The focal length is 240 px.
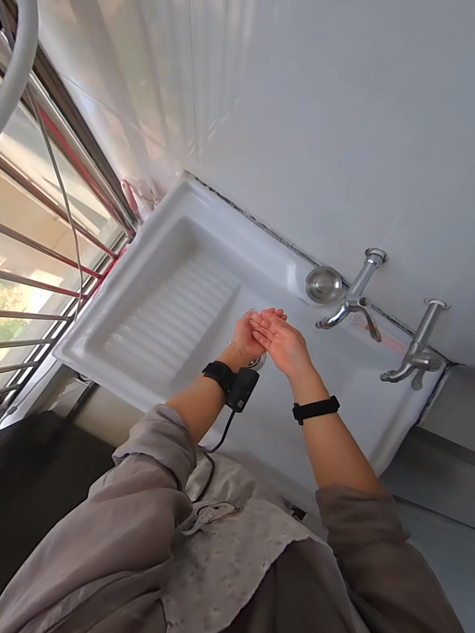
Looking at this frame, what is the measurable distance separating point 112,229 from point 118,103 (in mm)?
652

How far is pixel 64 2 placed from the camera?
0.434 m

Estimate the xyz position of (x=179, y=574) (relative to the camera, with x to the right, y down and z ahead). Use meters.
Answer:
(-0.049, 0.221, 0.202)

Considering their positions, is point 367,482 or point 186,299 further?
point 186,299

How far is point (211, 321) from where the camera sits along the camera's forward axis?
675 mm

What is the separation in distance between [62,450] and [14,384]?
450 millimetres

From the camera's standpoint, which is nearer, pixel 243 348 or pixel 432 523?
pixel 243 348

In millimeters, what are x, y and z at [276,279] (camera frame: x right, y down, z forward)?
(98, -95, 601)

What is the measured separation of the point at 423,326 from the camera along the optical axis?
43.3cm

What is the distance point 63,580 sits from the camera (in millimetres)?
143

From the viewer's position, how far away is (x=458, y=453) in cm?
67.0

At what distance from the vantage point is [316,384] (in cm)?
40.3

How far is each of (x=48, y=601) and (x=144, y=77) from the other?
929 millimetres

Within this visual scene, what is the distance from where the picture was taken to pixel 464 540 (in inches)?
20.79

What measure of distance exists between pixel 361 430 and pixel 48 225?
151.9cm

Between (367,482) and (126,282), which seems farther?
(126,282)

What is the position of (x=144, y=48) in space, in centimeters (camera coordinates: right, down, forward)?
(-22.1, -63.7, 56.1)

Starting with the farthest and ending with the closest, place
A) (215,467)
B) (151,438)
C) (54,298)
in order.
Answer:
1. (54,298)
2. (215,467)
3. (151,438)

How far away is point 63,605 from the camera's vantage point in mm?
133

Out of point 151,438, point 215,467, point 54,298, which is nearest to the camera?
point 151,438

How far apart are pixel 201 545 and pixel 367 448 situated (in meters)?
0.593

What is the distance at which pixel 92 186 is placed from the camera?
0.717 metres

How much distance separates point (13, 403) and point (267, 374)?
110.5 cm
